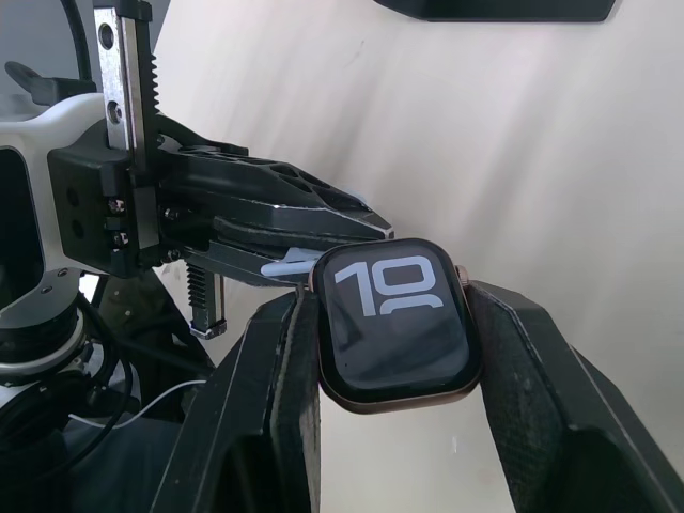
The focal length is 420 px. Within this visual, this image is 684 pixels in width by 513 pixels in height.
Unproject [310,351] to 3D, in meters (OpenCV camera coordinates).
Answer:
(-0.005, 0.017, 0.074)

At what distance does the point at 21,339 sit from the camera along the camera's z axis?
0.25 meters

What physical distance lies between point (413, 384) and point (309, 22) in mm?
313

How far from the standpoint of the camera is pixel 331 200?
0.387ft

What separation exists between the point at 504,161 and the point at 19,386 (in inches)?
12.83

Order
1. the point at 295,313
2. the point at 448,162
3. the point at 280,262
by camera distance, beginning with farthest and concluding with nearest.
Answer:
the point at 448,162 → the point at 280,262 → the point at 295,313

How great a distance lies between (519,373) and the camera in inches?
2.69

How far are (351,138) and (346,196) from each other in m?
0.14

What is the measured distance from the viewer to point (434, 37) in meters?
0.22

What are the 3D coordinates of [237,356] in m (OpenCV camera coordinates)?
(-0.017, 0.017, 0.070)

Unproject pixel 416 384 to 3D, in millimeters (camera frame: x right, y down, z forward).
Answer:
(15, 26, 82)

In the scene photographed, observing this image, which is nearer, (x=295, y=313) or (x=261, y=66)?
(x=295, y=313)

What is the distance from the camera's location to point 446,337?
0.286 feet

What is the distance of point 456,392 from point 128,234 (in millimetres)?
105

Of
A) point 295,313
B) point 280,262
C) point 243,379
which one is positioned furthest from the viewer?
point 280,262

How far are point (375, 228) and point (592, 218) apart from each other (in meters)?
0.08

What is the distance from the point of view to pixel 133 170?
12.4 centimetres

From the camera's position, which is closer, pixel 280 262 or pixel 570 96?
pixel 280 262

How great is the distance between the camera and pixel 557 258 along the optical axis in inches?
5.75

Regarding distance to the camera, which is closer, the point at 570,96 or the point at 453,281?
the point at 453,281

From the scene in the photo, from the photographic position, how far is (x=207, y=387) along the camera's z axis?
64 mm

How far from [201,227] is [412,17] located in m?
0.17

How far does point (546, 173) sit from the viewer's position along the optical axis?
6.15 inches
